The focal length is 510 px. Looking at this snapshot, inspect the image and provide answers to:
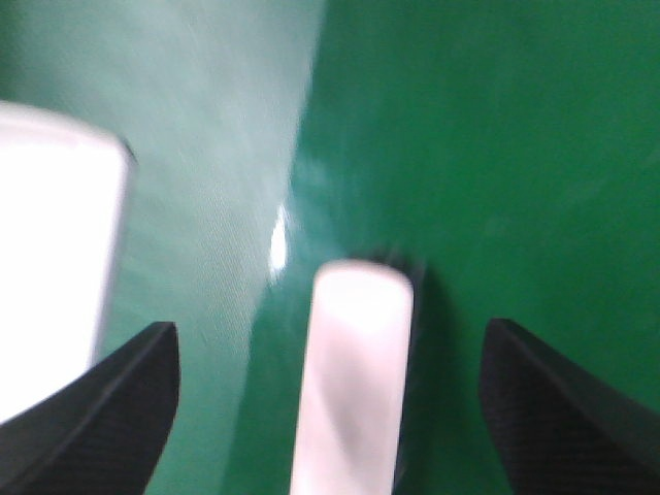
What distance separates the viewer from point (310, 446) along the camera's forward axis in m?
0.193

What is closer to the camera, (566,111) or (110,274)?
(566,111)

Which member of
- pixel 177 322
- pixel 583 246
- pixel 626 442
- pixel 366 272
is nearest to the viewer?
pixel 626 442

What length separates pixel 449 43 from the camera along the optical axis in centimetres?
23.8

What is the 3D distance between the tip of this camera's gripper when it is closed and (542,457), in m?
0.048

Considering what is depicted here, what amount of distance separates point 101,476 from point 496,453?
195 millimetres

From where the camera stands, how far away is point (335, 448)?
0.624ft

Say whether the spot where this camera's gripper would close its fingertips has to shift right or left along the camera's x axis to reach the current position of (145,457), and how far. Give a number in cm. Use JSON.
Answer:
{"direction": "left", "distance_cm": 3.8}

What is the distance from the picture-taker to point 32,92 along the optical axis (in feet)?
0.877

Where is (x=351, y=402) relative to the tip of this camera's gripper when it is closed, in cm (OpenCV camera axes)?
(0.8, 3.3, 6.8)

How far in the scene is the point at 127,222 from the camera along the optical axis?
0.261 m

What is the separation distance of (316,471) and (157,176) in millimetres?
158

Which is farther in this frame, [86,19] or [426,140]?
[86,19]

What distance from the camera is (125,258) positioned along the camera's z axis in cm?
26.0

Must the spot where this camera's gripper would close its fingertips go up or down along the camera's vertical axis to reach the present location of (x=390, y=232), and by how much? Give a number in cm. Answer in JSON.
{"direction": "up", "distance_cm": 3.0}

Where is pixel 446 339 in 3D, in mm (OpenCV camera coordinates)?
(54, 50, 238)

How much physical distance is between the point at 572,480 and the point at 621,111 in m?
0.190

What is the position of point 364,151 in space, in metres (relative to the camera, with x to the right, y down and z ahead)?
(0.017, -0.039, 0.244)

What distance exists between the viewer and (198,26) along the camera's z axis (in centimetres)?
25.5

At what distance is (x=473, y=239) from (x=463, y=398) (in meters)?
0.073

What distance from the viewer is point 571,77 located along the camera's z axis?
230 millimetres

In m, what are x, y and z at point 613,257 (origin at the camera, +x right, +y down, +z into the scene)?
(0.124, 0.011, 0.227)

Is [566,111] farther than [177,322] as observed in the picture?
No

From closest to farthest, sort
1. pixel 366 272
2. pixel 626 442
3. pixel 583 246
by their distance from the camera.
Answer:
1. pixel 626 442
2. pixel 366 272
3. pixel 583 246

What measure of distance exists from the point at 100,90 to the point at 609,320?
10.49 inches

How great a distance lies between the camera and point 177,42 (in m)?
0.256

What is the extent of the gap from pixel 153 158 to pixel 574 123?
0.201m
